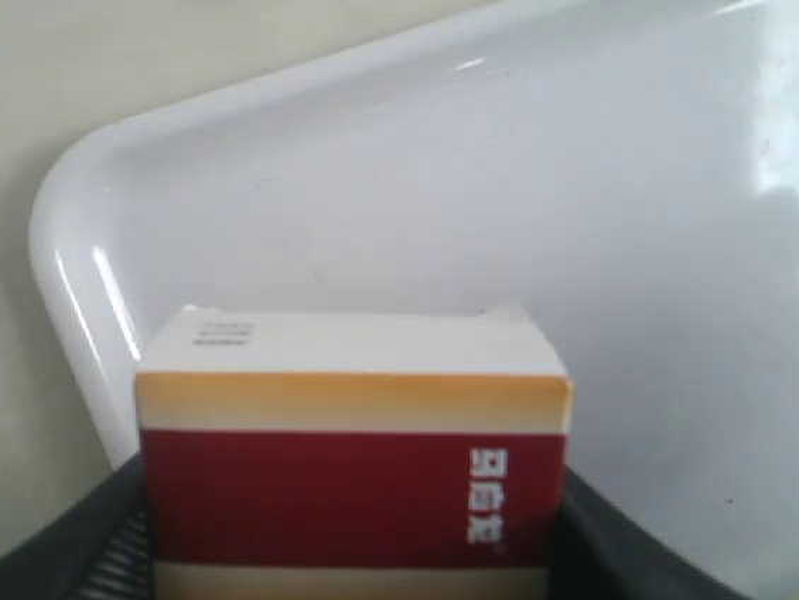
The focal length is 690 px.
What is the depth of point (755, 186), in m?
0.210
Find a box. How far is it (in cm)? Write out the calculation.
Pixel: (355, 473)
Edges: (149, 493), (560, 493)
Size in the image = 560 − 149 = 411 px
Actual size ≈ 5.6 cm
Depth = focal length × actual size / size in the image = 690 × 5.6 / 411 = 9.4 cm
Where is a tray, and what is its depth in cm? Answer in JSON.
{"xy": [587, 162], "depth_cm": 20.1}
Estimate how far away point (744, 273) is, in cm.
21.3
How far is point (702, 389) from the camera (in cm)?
21.5
